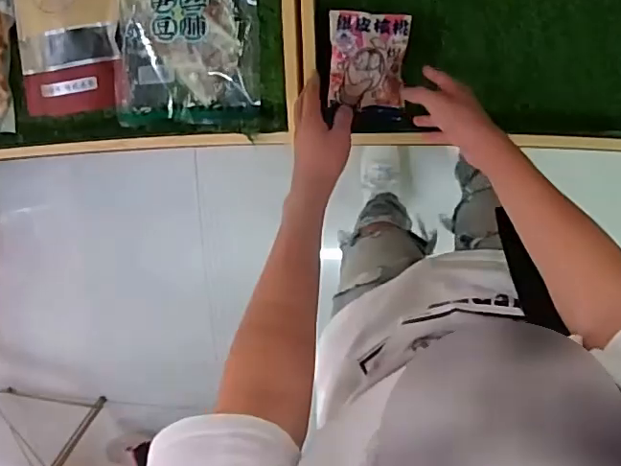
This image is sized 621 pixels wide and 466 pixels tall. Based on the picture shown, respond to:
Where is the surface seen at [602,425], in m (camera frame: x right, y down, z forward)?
(0.149, 0.099, 0.265)

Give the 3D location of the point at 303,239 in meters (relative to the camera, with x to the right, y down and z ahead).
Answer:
(-0.007, 0.006, 0.554)

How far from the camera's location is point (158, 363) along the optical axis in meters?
1.85

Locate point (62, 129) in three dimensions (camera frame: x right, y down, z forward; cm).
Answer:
(-37.7, -15.8, 82.7)

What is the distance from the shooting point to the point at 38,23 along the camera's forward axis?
2.489 ft

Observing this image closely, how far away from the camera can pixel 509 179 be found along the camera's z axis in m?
0.53

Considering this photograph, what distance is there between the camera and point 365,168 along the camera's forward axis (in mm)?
1390

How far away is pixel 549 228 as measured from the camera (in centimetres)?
47.1

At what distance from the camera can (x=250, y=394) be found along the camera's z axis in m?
0.44

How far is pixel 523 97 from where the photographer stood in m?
0.75

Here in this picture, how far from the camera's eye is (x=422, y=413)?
0.36m

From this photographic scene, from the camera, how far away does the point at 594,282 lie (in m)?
0.41
